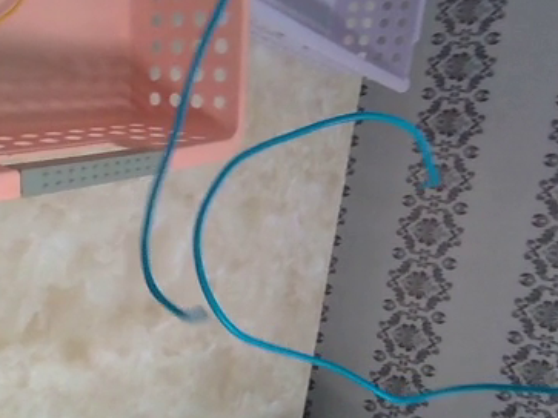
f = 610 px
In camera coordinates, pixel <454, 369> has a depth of 65.7 centimetres.
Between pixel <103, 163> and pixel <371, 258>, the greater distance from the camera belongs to pixel <371, 258>.
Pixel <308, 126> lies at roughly 56.0 centimetres from the camera.
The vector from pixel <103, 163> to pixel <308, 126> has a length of 32.8 centimetres.
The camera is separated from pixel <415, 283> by 68.5 centimetres.
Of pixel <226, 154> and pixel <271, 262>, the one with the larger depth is pixel <271, 262>.
